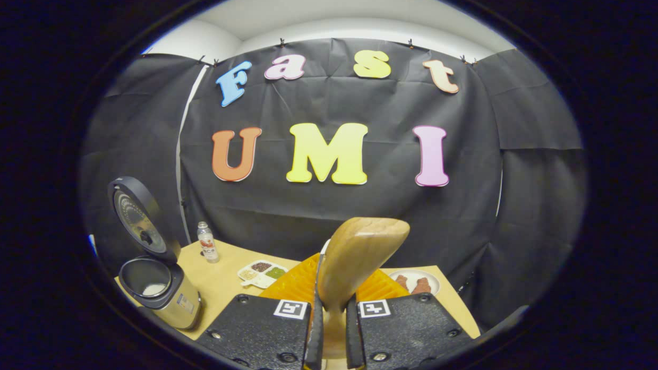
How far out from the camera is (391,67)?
2.204 ft

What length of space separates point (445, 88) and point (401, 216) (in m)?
0.82

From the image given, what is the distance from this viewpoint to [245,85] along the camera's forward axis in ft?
2.43

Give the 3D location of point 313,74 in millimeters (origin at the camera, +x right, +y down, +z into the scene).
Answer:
(-87, -666, 723)

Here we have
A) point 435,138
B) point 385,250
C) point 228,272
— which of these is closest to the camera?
point 385,250

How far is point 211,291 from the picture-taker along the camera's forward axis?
1.125 ft

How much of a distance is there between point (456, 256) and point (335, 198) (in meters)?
0.73

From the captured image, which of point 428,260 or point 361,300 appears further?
point 428,260

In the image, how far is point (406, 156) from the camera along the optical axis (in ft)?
2.21

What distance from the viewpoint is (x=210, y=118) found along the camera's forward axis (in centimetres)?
71.7

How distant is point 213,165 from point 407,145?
95.2 centimetres

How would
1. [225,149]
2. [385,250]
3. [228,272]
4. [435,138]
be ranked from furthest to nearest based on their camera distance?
[225,149] > [435,138] > [228,272] > [385,250]

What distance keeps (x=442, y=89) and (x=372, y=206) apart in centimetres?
80.7

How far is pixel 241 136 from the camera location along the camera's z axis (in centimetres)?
74.3

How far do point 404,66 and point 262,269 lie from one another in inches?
51.16

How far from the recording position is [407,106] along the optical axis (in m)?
0.67

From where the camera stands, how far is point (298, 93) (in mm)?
734

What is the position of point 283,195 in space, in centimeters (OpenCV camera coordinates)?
(-19.9, 5.3, 73.4)

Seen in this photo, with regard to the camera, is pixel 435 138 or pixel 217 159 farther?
pixel 217 159

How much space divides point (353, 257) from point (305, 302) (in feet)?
0.13

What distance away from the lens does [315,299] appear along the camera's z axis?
0.241 feet

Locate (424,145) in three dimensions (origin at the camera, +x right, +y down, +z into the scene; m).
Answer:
(0.419, -0.199, 0.651)
